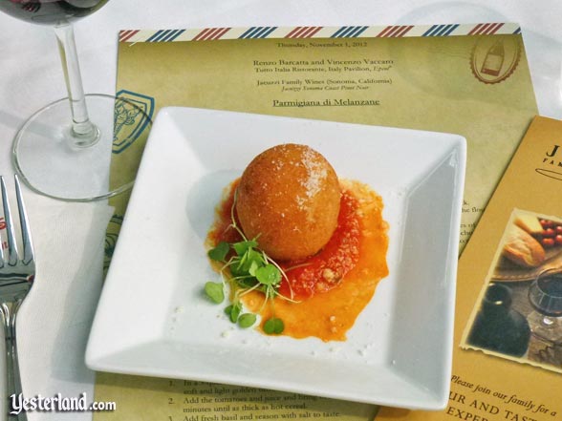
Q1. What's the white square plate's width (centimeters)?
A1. 15.6 centimeters.

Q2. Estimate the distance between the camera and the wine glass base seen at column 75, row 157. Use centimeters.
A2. 51.8 centimeters.

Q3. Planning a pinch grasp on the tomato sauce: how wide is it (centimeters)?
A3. 8.4 centimeters.

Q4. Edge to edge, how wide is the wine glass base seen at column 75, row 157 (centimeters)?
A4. 7.0 centimeters.

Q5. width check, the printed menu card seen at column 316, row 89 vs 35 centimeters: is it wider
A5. No.

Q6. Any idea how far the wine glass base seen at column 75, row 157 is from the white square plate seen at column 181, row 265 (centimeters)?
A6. 9.2 centimeters.

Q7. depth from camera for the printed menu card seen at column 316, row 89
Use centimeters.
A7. 55.4 centimeters.

